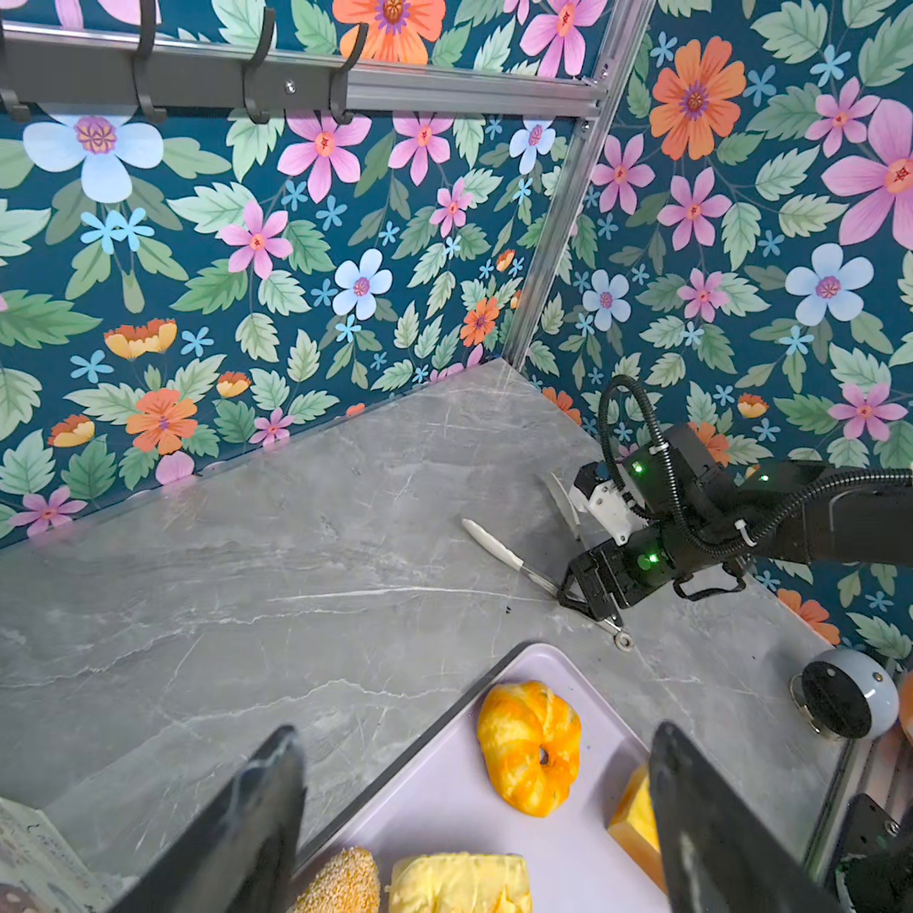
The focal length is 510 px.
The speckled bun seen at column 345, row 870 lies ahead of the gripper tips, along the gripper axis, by 150 millimeters.
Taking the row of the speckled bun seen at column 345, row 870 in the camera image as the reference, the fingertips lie above it.
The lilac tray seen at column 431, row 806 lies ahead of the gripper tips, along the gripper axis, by 216 millimeters.
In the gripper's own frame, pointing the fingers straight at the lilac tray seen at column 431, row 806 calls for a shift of 40 millimeters to the left and 372 millimeters down.
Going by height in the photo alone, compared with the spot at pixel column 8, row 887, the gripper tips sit higher.
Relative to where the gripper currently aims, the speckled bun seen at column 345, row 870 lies 97 millimeters to the left and 332 millimeters down.
